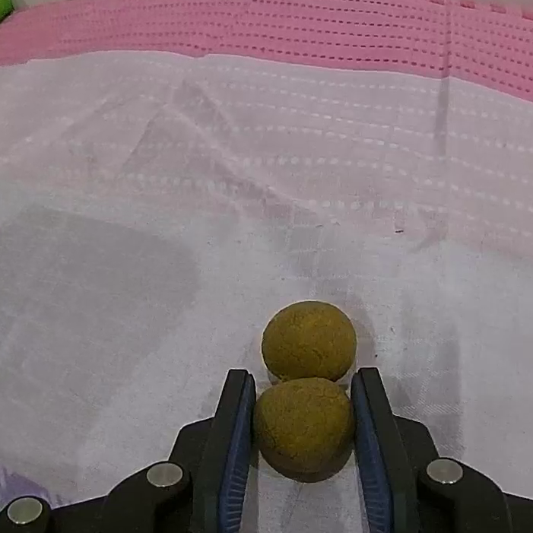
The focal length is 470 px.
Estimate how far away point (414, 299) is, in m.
0.146
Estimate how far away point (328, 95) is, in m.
0.227
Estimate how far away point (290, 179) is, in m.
0.185
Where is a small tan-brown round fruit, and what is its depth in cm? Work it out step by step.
Pixel: (306, 338)
Edge pixels: (261, 340), (356, 341)
Size in pixels = √((356 − 261)² + (341 − 340)²) = 95 px
True size ≈ 2.5 cm
Depth = focal length × true size ÷ size in pixels = 470 × 2.5 ÷ 95 = 12.4 cm
